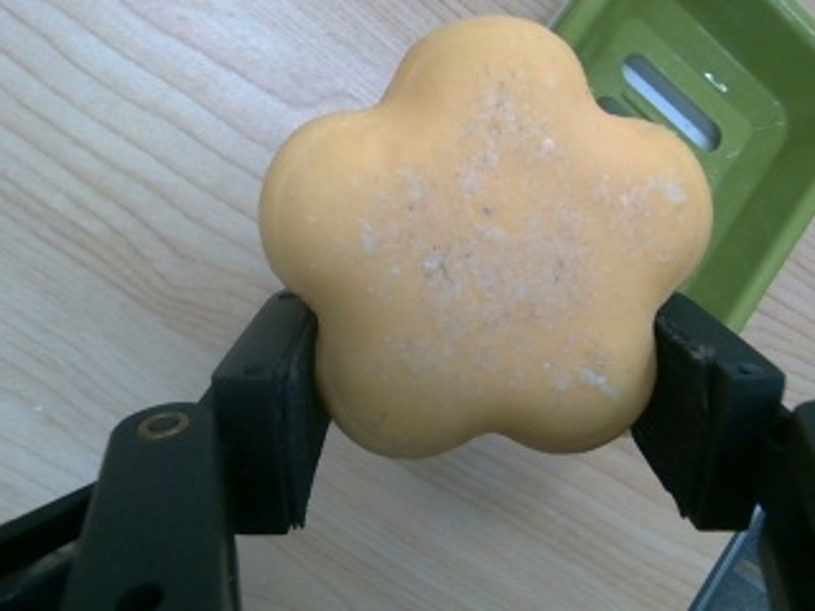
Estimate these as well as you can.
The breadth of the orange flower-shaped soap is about 6 cm.
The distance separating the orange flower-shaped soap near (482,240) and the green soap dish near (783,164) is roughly 15 cm.
